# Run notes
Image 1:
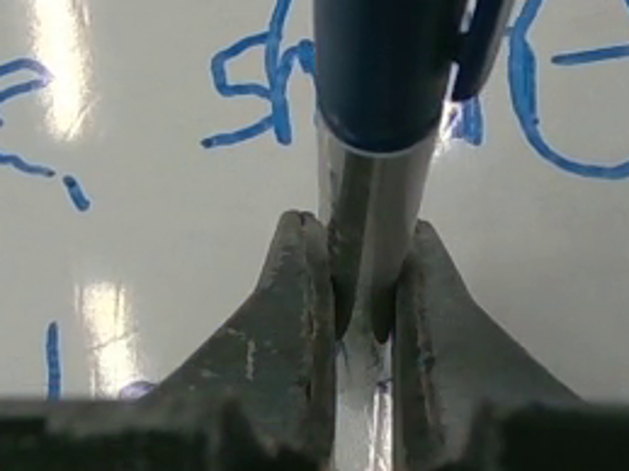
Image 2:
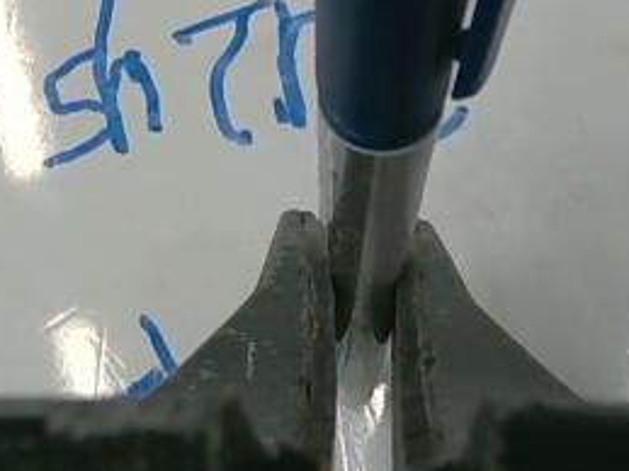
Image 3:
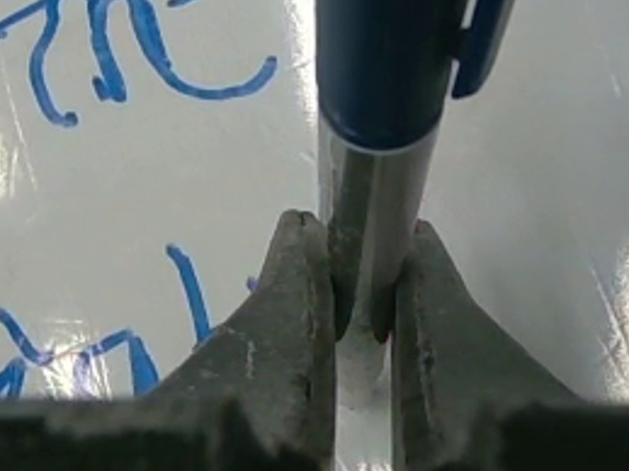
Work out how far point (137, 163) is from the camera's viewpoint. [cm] 20.0 centimetres
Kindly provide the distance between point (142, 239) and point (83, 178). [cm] 1.8 centimetres
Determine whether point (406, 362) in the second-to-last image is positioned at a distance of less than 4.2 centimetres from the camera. no
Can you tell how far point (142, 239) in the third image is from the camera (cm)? 20.1 centimetres
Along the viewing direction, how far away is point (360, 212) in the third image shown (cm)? 9.3 centimetres
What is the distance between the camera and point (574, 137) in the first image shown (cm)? 17.9 centimetres
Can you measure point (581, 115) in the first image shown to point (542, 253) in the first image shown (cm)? 2.8 centimetres
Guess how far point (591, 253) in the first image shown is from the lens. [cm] 17.8 centimetres
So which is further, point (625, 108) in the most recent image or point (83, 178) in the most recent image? point (83, 178) in the most recent image
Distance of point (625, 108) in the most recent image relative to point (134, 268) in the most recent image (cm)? 10.4 centimetres
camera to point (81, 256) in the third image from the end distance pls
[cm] 21.1 centimetres
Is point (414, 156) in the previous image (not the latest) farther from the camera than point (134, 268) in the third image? no
